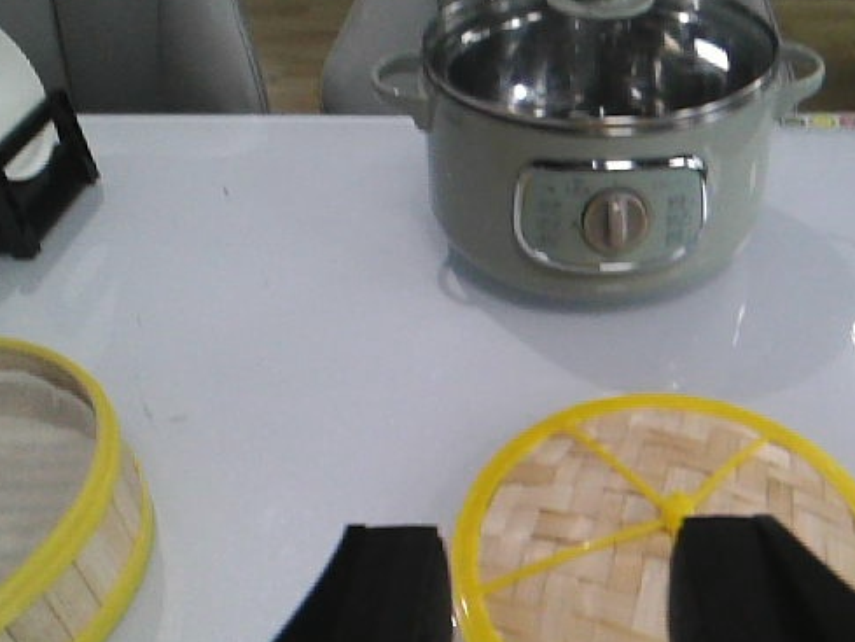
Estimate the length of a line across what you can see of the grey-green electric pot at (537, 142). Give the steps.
Actual size ≈ 24.7 cm
Edges: (422, 47), (756, 208)
Size in the image = sqrt((756 - 422)^2 + (208 - 47)^2) = 371 px
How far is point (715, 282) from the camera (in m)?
0.617
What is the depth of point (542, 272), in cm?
55.6
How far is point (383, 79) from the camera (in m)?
0.588
